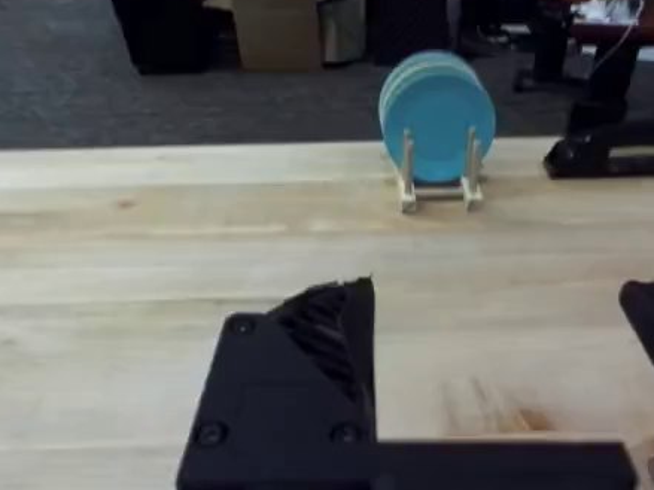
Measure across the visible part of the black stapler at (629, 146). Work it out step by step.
True size ≈ 6.0 cm
Endpoints: (629, 121), (631, 176)
Apparent size = √((631 - 629)² + (176 - 121)²) = 55 px
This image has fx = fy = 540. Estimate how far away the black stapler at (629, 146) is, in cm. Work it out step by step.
Distance from the camera = focal length · true size / apparent size = 540 · 6.0 / 55 = 58.9 cm
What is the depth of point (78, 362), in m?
0.41
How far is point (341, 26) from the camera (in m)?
3.11
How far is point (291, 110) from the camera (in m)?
2.77
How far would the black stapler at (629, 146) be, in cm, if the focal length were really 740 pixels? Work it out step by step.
Distance from the camera = focal length · true size / apparent size = 740 · 6.0 / 55 = 80.7 cm
